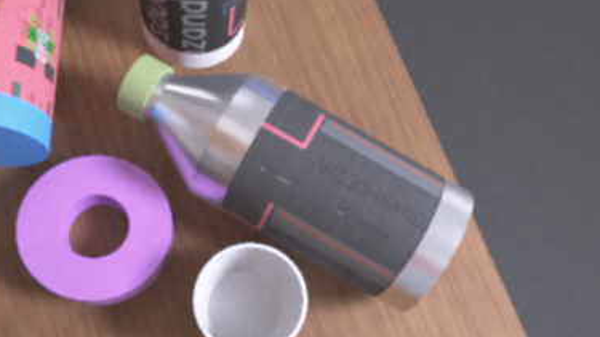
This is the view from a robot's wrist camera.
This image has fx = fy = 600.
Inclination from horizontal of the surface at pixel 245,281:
1°
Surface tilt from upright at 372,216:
69°
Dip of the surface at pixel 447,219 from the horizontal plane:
6°
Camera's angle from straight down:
22°
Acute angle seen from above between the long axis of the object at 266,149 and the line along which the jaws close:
30°
